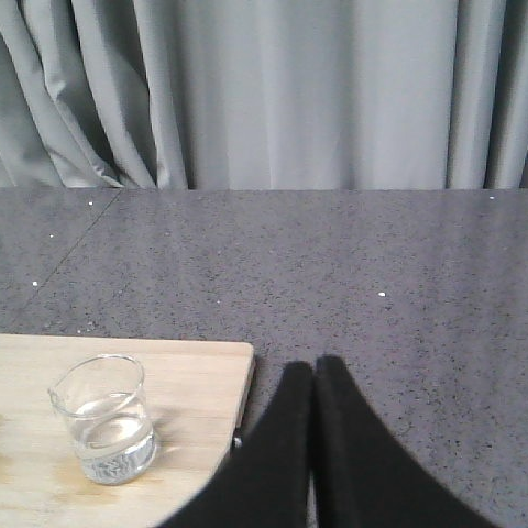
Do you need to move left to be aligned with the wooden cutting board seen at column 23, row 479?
Yes
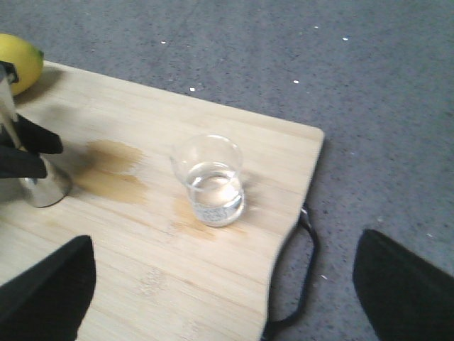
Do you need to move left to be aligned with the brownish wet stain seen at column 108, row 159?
Yes
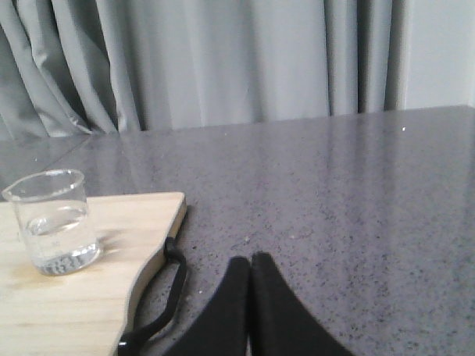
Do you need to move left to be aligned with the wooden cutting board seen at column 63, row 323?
Yes
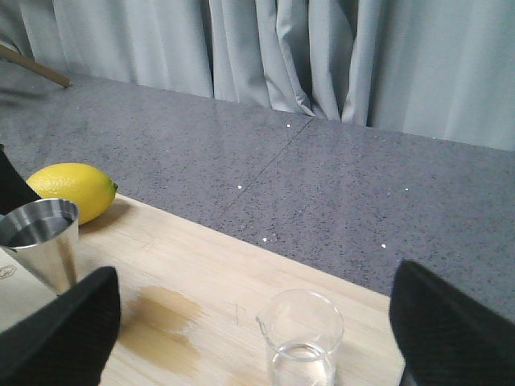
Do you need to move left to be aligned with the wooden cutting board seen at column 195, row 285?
Yes
